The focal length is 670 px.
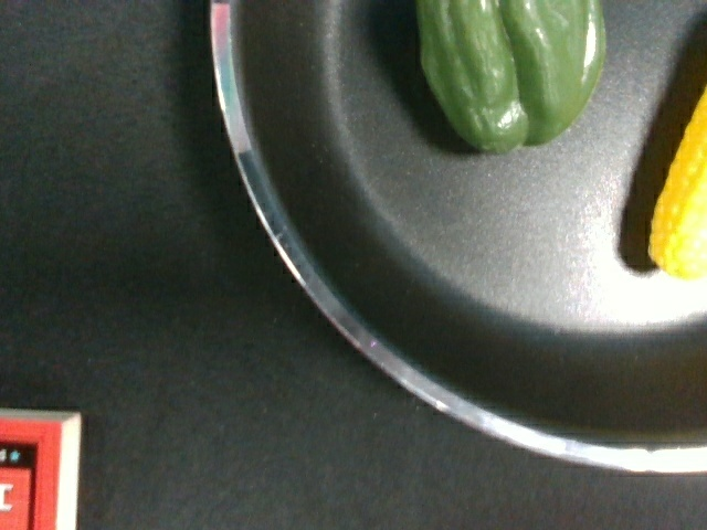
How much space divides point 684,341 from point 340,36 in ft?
0.473

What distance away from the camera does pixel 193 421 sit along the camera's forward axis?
0.716 ft

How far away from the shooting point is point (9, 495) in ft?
0.683

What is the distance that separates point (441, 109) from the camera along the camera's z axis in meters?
0.215

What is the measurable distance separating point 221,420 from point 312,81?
0.112 meters

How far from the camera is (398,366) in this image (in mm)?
179

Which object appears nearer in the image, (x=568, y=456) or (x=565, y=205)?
(x=568, y=456)

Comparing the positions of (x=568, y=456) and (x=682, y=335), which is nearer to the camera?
(x=568, y=456)

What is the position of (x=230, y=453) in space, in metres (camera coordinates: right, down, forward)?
(-0.040, 0.061, 0.218)

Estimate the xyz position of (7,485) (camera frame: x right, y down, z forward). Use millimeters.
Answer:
(-107, 67, 208)

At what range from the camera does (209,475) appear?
0.218 meters

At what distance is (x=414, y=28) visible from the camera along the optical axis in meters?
0.214

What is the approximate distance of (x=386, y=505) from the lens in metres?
0.217

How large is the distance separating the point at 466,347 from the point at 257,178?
79 millimetres

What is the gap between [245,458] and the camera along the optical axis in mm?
218

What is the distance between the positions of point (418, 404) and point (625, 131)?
0.357ft

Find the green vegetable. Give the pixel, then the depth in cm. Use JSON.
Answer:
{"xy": [510, 66], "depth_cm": 18.1}

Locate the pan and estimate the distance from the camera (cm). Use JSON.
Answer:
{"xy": [442, 277], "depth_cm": 21.3}
